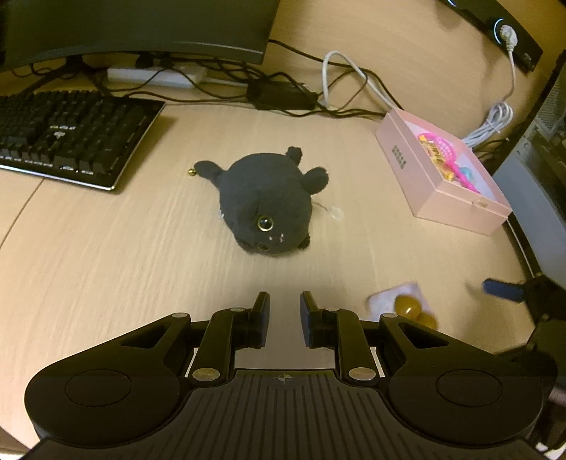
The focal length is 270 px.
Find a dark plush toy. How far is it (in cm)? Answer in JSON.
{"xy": [266, 206], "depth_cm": 17.2}
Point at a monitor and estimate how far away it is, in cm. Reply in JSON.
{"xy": [191, 32], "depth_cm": 24.0}
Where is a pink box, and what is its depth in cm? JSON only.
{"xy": [435, 198], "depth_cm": 29.0}
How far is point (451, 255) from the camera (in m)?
0.29
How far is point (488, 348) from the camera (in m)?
0.22
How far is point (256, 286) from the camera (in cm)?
19.9
